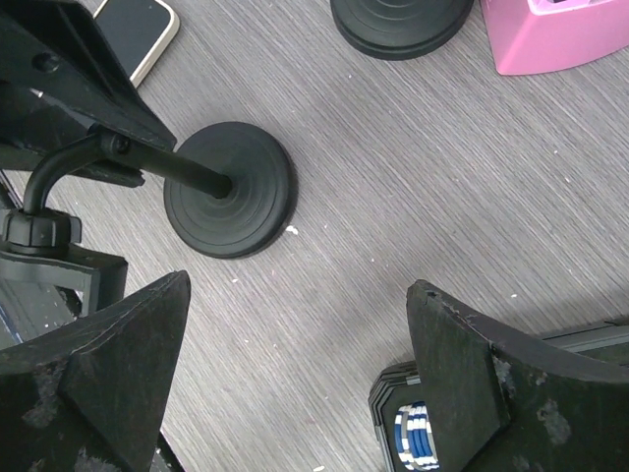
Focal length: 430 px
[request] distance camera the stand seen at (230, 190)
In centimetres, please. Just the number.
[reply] 33.8
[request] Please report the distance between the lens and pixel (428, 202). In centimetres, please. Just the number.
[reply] 32.4
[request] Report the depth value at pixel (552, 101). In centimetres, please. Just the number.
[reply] 31.3
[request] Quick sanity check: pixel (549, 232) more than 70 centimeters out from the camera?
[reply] no
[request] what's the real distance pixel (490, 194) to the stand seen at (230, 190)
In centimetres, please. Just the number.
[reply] 19.9
